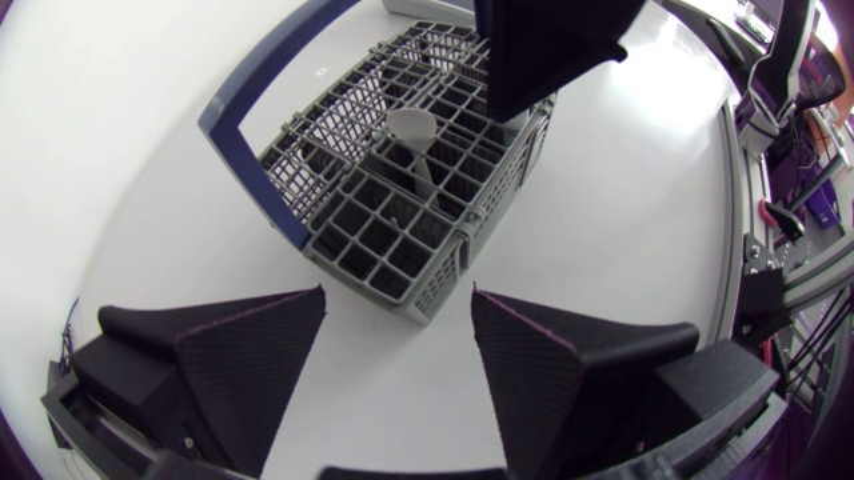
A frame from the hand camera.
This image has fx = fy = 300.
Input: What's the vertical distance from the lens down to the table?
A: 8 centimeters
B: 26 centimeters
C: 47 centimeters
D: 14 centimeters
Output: B
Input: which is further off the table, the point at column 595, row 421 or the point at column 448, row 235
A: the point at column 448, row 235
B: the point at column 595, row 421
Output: B
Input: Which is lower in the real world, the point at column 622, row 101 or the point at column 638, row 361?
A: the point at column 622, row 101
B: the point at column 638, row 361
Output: A
